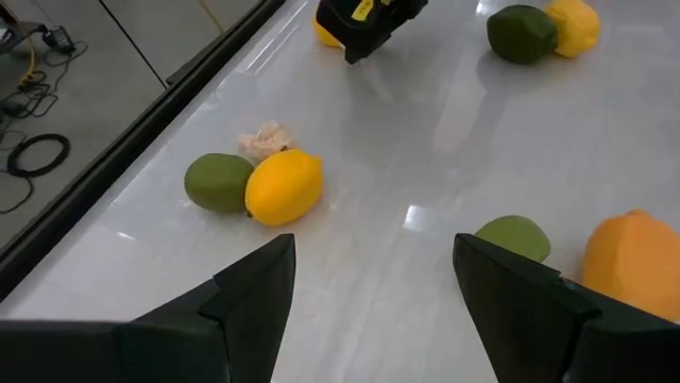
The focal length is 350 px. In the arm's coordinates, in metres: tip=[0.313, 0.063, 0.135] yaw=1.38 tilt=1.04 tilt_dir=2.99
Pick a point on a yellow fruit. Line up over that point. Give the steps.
Yellow fruit: pixel (284, 186)
Spot straight below the gripper: (377, 366)
Error right in the image ≈ -0.062 m
Error up in the image ≈ 0.115 m
Image right, in the arm's axes = (cos(yaw), sin(yaw)) = (cos(1.38), sin(1.38)) = (0.190, 0.982)
Image up, in the arm's axes = (-sin(yaw), cos(yaw)) = (-0.982, 0.190)
Move = error right · image right + error up · image up = -0.062 · (0.190, 0.982) + 0.115 · (-0.982, 0.190) = (-0.125, -0.039) m
New position = tip + move = (0.313, 0.063) + (-0.125, -0.039) = (0.188, 0.024) m
Distance to move = √((-0.125)² + (-0.039)²) = 0.131 m
Lined up before the move (within 0.02 m)? 0.131 ≥ 0.02, so no
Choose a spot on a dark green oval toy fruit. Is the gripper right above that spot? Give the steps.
Dark green oval toy fruit: pixel (521, 27)
Spot straight below the gripper: (377, 366)
Error right in the image ≈ 0.168 m
Error up in the image ≈ 0.301 m
Image right, in the arm's axes = (cos(yaw), sin(yaw)) = (cos(1.38), sin(1.38)) = (0.190, 0.982)
Image up, in the arm's axes = (-sin(yaw), cos(yaw)) = (-0.982, 0.190)
Move = error right · image right + error up · image up = 0.168 · (0.190, 0.982) + 0.301 · (-0.982, 0.190) = (-0.264, 0.222) m
New position = tip + move = (0.313, 0.063) + (-0.264, 0.222) = (0.049, 0.285) m
Distance to move = √((-0.264)² + 0.222²) = 0.345 m
Lined up (within 0.02 m)? 0.345 ≥ 0.02, so no
